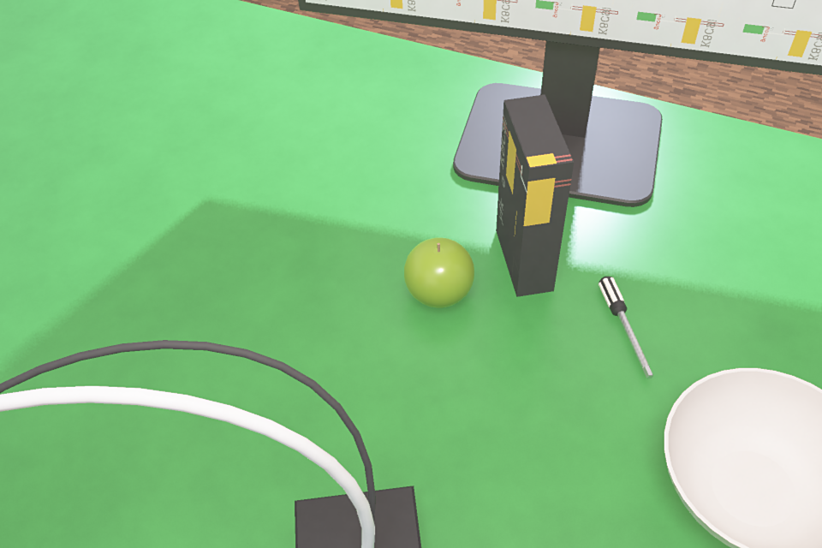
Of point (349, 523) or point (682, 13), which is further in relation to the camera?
point (682, 13)

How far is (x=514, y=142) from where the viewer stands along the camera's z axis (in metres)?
0.70

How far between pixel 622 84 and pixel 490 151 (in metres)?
1.21

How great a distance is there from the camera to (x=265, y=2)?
2.29 m

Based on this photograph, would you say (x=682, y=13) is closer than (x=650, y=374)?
No

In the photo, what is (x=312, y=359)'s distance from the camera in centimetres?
75.6

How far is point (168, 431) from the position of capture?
28.10 inches

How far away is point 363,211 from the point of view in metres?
0.88

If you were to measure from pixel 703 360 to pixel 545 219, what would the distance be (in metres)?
0.20

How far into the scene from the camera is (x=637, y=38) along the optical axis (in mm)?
798

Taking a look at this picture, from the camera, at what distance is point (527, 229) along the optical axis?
718 millimetres

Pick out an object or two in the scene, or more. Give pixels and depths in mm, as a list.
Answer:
- screwdriver [620, 311]: 762 mm
- monitor [570, 62]: 851 mm

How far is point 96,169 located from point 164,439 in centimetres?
37.8

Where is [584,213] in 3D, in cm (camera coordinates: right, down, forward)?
(18.4, -6.4, 86.0)

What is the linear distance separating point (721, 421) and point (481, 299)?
243 millimetres

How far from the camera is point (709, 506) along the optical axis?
64.4 centimetres

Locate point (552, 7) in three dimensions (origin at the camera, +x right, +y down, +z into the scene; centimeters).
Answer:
(13.9, -26.2, 79.7)
